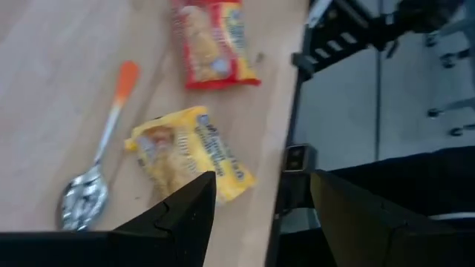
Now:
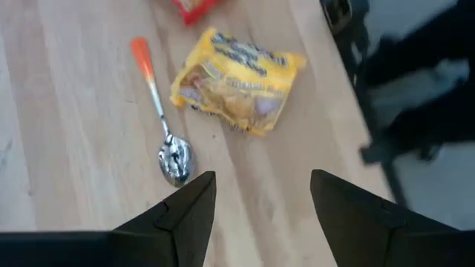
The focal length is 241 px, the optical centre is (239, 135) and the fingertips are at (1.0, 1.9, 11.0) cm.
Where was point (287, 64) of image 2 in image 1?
[242, 180]
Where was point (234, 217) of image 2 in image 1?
out of view
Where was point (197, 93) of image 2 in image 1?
[153, 152]
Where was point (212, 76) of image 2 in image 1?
[178, 148]
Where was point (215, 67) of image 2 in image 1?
[186, 142]
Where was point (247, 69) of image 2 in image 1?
[210, 161]
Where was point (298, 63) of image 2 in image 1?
[250, 183]
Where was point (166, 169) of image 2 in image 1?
[64, 213]
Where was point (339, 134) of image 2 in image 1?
[243, 257]
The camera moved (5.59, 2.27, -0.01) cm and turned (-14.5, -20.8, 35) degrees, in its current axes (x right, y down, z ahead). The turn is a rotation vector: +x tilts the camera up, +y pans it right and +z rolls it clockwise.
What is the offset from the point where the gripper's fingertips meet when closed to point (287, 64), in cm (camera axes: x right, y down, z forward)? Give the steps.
Match in image 1: (242, 180)
Lens distortion: small
Without the rotation = (242, 180) rotated by (14.5, 20.8, -35) degrees = (337, 84)
Shift in x = 337 − 287 = 50 px
Pixels from centre = 337 − 239 = 98 px
Depth = (focal length × move right − pixels from centre × move ahead) ÷ shift = (241 × 5.59 − 98 × (-0.01)) ÷ 50 = (1347.19 − (-0.98)) ÷ 50 = 1348.17 ÷ 50 = 27.0 cm
Right of the camera = (x − centre x) × depth ÷ focal length = (287 − 239) × 27.0 ÷ 241 = 5.4 cm
Down from the camera = (y − centre y) × depth ÷ focal length = (64 − 135) × 27.0 ÷ 241 = -8.0 cm
From the fingertips = (right, down, depth) − fingertips = (5.4, -8.0, 27.0) − (1.0, 1.9, 11.0) = (4.4, -9.9, 16.0) cm
Would closing now pinch that exact spot? no
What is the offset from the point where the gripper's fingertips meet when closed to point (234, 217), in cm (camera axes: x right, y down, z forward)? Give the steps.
Match in image 1: out of view, so can't triangulate
Depth by eye ≈ 28.7 cm
Right of the camera = (x − centre x) × depth ÷ focal length = (234 − 239) × 28.7 ÷ 241 = -0.6 cm
Down from the camera = (y − centre y) × depth ÷ focal length = (217 − 135) × 28.7 ÷ 241 = 9.8 cm
From the fingertips = (right, down, depth) − fingertips = (-0.6, 9.8, 28.7) − (1.0, 1.9, 11.0) = (-1.6, 7.9, 17.7) cm
Would closing now pinch that exact spot? no
